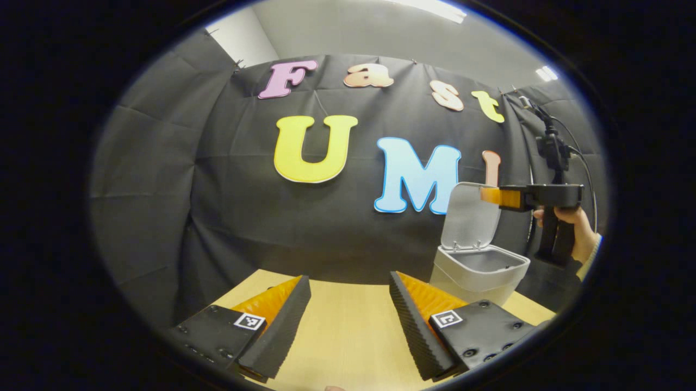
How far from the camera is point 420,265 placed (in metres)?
0.682

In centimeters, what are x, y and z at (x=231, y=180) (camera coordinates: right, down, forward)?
(-50.8, -9.5, 63.8)

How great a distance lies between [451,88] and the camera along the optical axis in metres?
0.646

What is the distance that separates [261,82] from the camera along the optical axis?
2.072 feet

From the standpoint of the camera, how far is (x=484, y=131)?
651 mm

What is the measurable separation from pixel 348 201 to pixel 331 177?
0.121m

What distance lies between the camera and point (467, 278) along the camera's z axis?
0.821 ft

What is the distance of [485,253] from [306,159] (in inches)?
29.40

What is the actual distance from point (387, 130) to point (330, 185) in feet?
1.161

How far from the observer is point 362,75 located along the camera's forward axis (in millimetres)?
666

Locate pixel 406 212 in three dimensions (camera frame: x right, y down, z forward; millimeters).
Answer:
(239, 57, 671)

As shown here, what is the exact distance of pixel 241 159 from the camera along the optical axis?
2.081ft

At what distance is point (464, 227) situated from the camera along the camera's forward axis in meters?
0.413

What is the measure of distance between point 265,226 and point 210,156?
0.489 m

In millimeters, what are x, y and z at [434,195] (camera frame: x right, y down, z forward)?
(366, -21, 667)

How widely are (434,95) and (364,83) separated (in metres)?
0.362

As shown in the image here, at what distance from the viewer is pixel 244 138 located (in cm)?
63.1

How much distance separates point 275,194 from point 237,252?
383 millimetres
